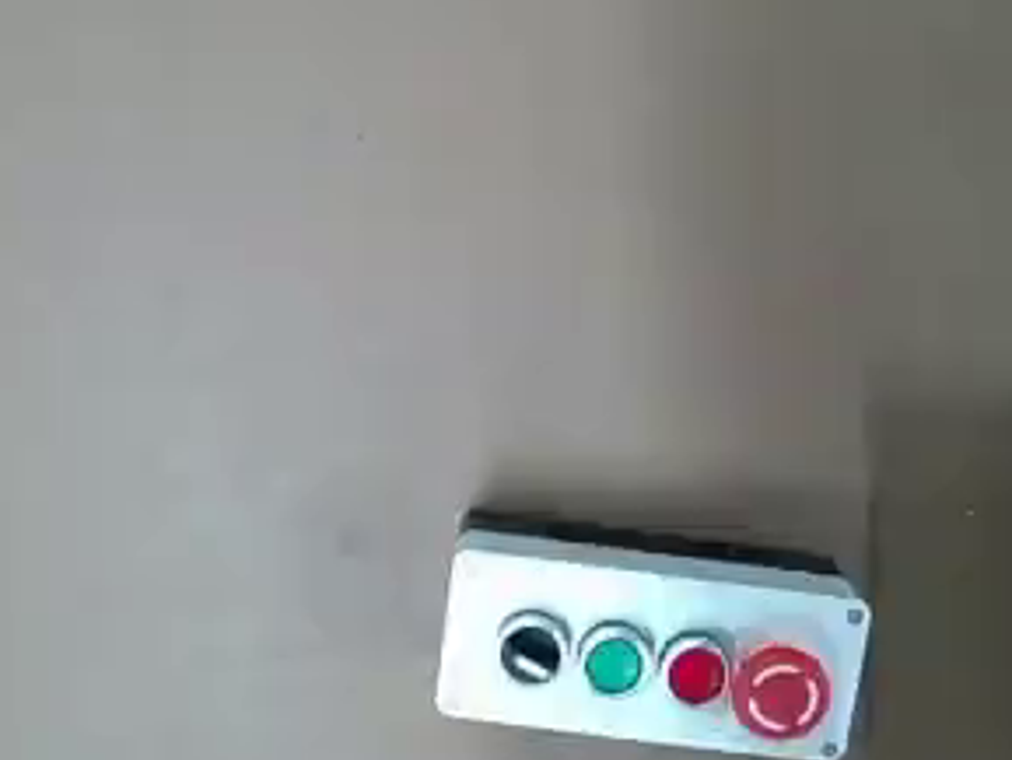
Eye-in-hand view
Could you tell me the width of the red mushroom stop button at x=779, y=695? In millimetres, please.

37 millimetres

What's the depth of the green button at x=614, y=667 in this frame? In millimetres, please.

541 millimetres

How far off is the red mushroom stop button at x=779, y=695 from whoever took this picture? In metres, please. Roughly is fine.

0.53 metres

